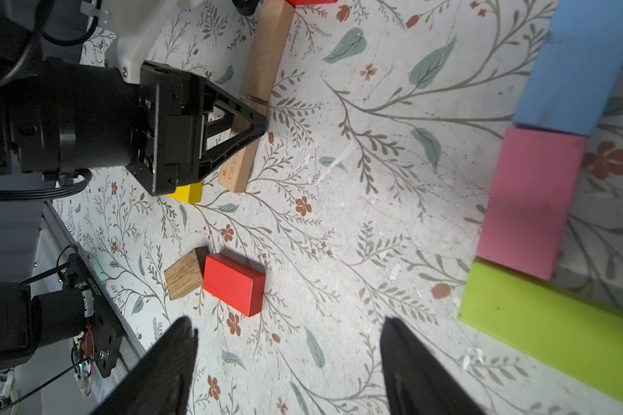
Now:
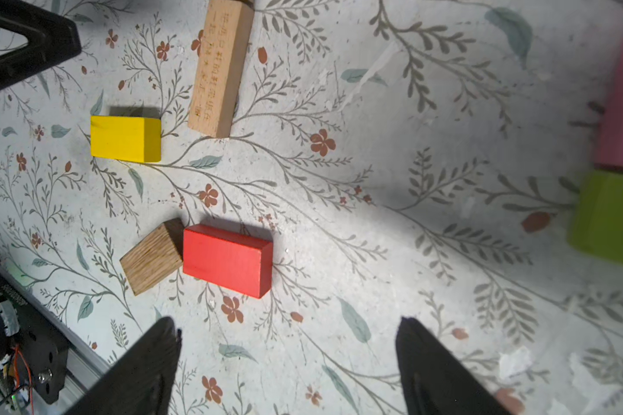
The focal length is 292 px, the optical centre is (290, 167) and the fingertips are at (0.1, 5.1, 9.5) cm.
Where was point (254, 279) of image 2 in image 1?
[248, 301]
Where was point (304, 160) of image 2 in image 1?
[291, 217]
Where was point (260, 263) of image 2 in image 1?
[252, 290]
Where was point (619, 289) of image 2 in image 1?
[498, 356]
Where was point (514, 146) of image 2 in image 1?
[427, 230]
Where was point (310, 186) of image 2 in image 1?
[293, 237]
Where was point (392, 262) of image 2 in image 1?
[342, 305]
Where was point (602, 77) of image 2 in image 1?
[486, 188]
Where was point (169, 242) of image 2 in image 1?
[196, 263]
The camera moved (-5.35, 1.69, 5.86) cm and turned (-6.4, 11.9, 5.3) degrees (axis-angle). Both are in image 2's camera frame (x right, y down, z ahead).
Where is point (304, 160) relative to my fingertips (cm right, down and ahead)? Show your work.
Match in image 1: (291, 217)
Lens distortion: small
Corrected for the turn = (291, 217) rotated by (6.4, -11.9, -5.3) degrees = (233, 187)
Disparity in x = 233 - 304 = -71 px
Pixels from centre = 233 - 290 = -57 px
Depth = (focal length × move right - pixels from centre × move ahead) / disparity = (292 × (-5.35) - (-57) × 5.86) / (-71) = (-1562.2 - (-334.02)) / (-71) = -1228.18 / (-71) = 17.3 cm
Right of the camera = (x - centre x) × depth / focal length = (304 - 290) × 17.3 / 292 = 0.8 cm
Down from the camera = (y - centre y) × depth / focal length = (160 - 167) × 17.3 / 292 = -0.4 cm
Offset = (right, down, depth) - fingertips = (0.8, -0.4, 17.3) - (0.1, 5.1, 9.5) = (0.7, -5.5, 7.8) cm
Between the fingers? no
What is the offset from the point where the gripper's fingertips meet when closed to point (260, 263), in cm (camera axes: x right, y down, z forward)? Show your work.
Match in image 1: (252, 290)
Lens distortion: small
Corrected for the turn = (252, 290) rotated by (6.4, -11.9, -5.3) degrees = (201, 263)
Disparity in x = 201 - 260 = -59 px
Pixels from centre = 201 - 290 = -89 px
Depth = (focal length × move right - pixels from centre × move ahead) / disparity = (292 × (-5.35) - (-89) × 5.86) / (-59) = (-1562.2 - (-521.54)) / (-59) = -1040.66 / (-59) = 17.6 cm
Right of the camera ≈ -1.8 cm
Down from the camera ≈ 5.4 cm
Offset = (right, down, depth) - fingertips = (-1.8, 5.4, 17.6) - (0.1, 5.1, 9.5) = (-1.9, 0.3, 8.1) cm
Between the fingers? no
